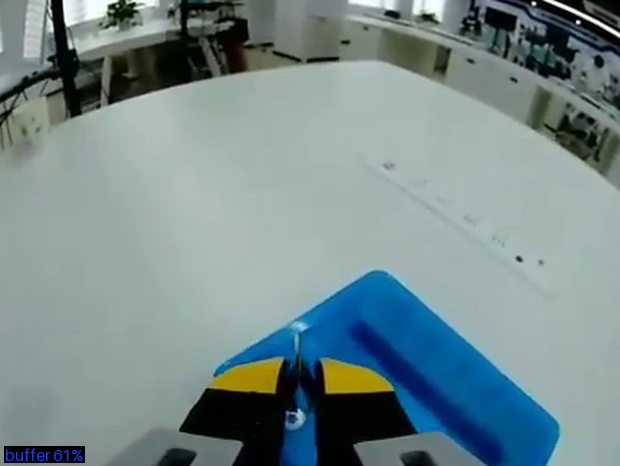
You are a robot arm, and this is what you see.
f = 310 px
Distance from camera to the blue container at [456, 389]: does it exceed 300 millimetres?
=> no
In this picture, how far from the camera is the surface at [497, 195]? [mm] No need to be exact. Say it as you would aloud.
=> three hundred sixty-five millimetres
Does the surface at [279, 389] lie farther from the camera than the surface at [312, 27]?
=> no
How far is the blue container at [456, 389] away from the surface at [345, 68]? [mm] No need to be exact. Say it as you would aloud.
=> eight hundred thirteen millimetres
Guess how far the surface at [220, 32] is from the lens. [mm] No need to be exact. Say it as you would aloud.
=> one thousand eight hundred six millimetres
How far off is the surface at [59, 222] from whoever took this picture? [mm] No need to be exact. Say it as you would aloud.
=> two hundred fifty-five millimetres
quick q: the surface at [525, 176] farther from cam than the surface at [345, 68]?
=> no
